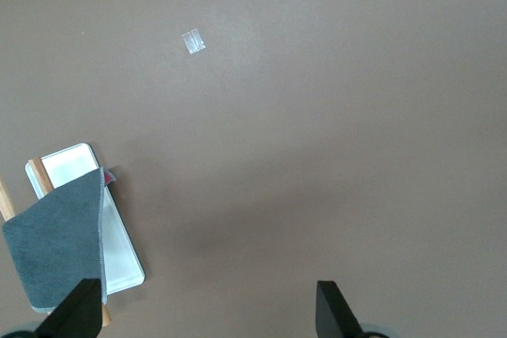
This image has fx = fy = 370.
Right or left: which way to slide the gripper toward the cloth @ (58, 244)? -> left
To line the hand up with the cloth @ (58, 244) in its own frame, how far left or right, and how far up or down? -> left 209 millimetres and down 81 millimetres
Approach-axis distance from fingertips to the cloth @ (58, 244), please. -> approximately 281 millimetres
